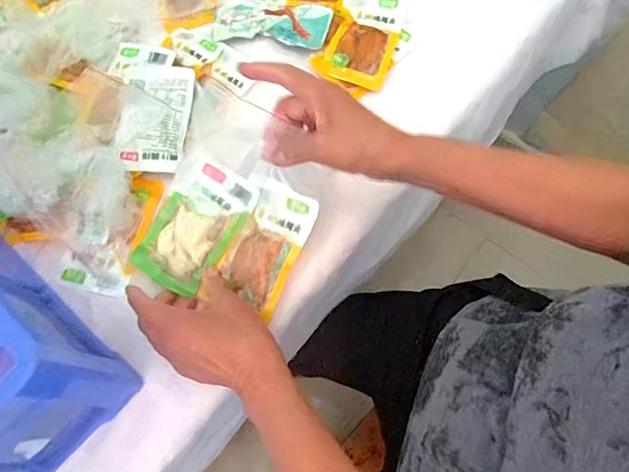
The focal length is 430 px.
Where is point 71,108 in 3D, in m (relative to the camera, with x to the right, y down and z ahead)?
(-0.301, -0.159, 0.536)

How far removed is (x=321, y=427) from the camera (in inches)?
13.20

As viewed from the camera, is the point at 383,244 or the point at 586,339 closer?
the point at 586,339

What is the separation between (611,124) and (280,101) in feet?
3.628

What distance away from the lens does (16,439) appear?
1.085 ft

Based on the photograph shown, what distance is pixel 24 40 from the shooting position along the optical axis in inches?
21.13

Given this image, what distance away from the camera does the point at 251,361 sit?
35.9 centimetres

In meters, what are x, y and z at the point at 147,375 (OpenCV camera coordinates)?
(-0.163, 0.136, 0.422)

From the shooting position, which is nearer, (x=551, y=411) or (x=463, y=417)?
(x=551, y=411)

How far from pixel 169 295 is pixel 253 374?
0.467 feet

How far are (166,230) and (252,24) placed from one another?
313mm

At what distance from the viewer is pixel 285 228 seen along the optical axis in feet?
1.465

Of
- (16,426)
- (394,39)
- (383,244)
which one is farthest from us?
(383,244)

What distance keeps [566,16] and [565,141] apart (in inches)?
22.75

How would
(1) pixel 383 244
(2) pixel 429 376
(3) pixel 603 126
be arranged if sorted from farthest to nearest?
(3) pixel 603 126 > (1) pixel 383 244 > (2) pixel 429 376

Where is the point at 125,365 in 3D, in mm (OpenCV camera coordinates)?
(-185, 126, 423)

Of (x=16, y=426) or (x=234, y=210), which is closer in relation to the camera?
(x=16, y=426)

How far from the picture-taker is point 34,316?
0.400 metres

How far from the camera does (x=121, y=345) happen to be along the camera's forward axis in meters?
0.434

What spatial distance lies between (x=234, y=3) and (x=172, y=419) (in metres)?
0.560

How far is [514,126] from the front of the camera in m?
1.305

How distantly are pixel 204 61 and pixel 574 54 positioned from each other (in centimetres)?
68.7

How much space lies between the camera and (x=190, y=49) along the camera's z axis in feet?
1.863
